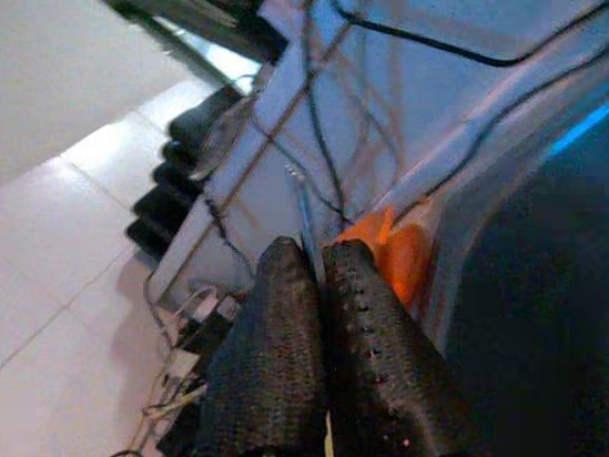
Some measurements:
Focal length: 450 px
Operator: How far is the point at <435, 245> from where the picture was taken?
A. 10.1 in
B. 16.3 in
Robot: B
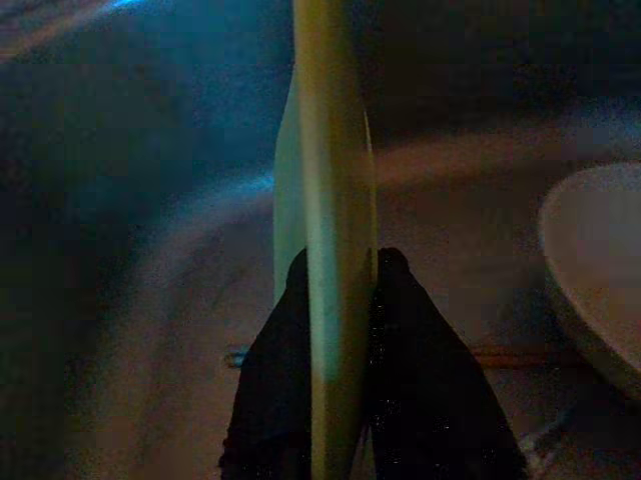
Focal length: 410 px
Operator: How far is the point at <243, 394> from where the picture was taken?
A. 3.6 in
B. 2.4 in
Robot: B
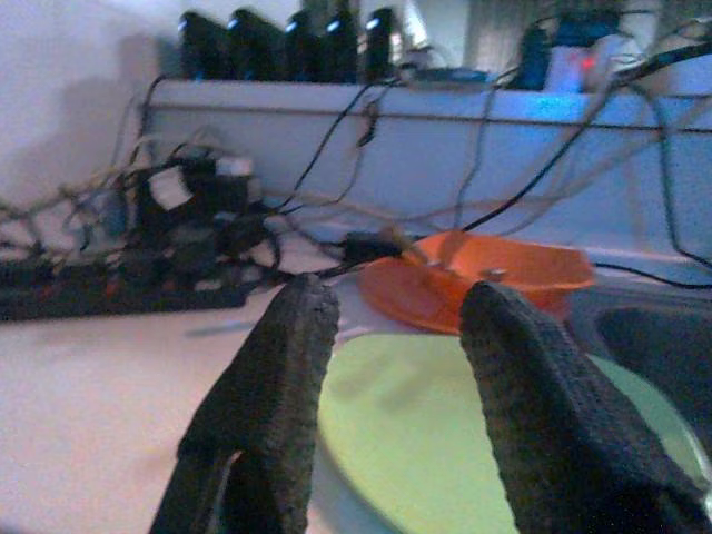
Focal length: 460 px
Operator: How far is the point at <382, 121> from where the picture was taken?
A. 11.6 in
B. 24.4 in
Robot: B
